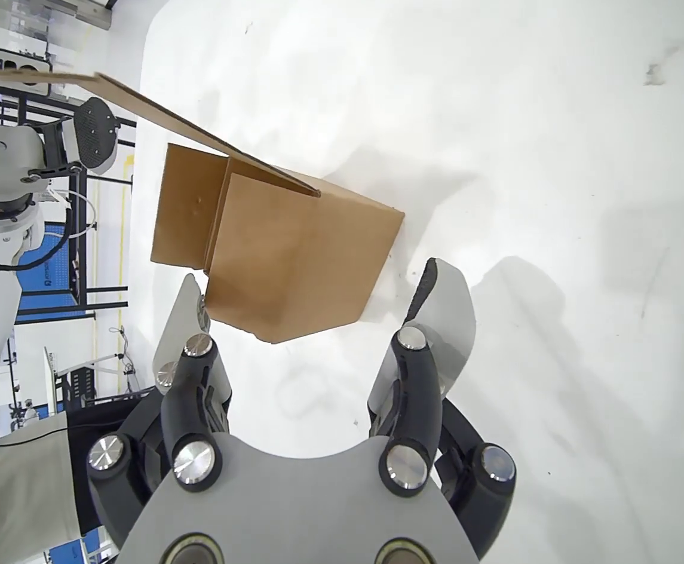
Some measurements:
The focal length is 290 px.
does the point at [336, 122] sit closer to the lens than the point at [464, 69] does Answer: nope
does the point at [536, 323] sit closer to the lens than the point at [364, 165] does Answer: yep
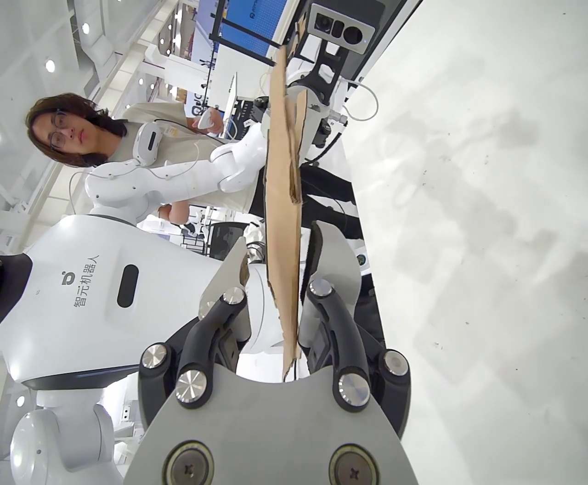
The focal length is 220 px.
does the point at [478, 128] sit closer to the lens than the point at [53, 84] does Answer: yep
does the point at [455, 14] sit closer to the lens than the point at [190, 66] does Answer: yep
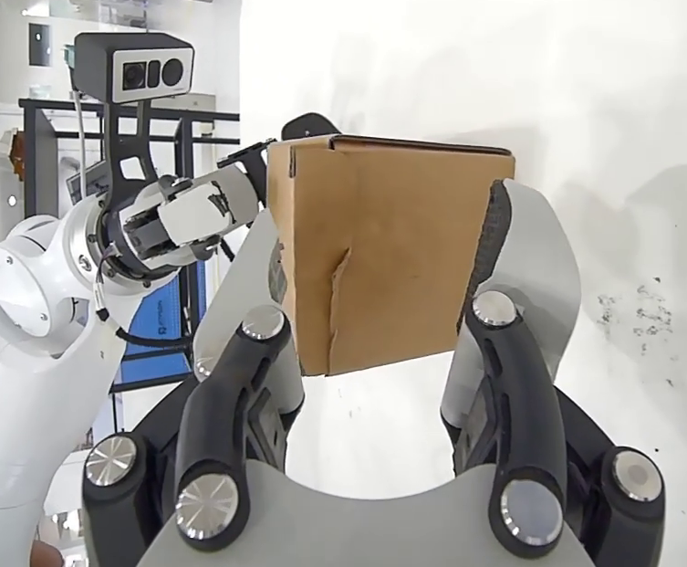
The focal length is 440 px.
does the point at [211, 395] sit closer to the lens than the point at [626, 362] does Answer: yep
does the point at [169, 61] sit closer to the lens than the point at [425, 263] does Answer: nope
